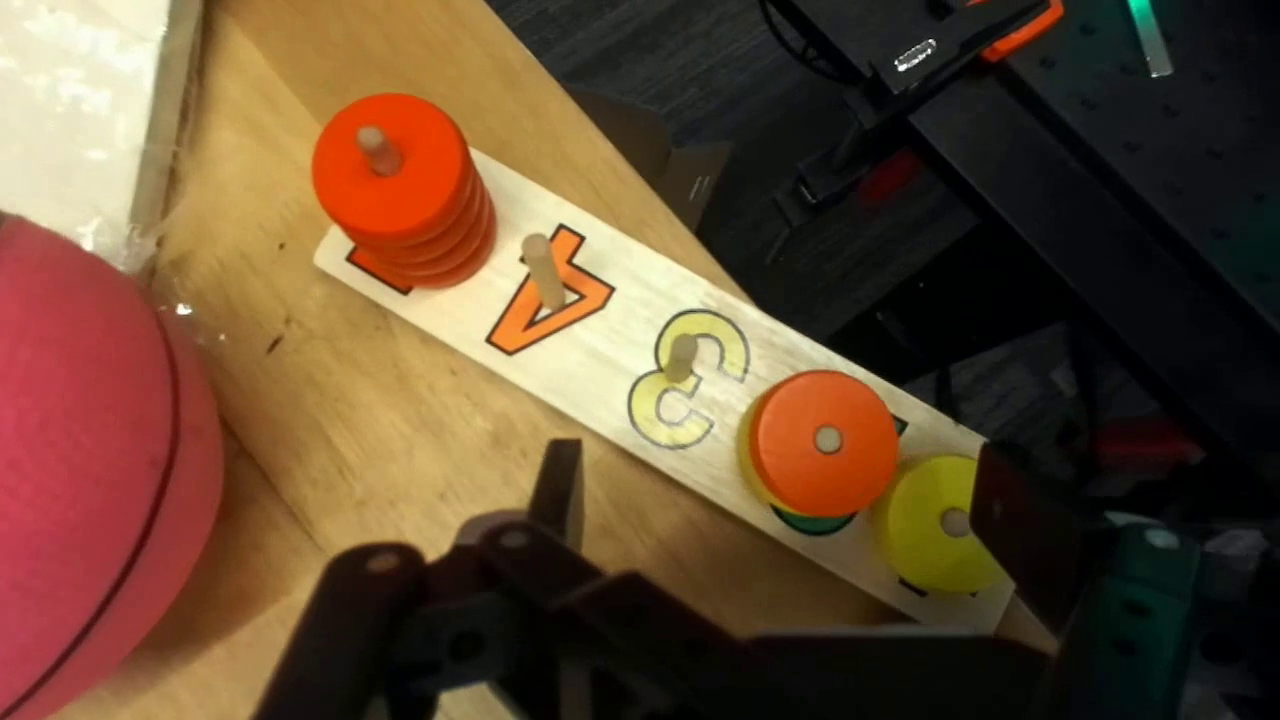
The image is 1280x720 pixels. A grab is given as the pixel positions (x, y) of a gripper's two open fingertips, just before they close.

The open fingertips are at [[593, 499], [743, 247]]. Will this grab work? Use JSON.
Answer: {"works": true}

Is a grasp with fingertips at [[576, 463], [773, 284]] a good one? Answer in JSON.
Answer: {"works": true}

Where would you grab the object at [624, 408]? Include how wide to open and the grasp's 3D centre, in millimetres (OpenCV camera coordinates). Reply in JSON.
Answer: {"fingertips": [[608, 487], [741, 262]], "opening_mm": 76, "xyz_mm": [10, 2, 210]}

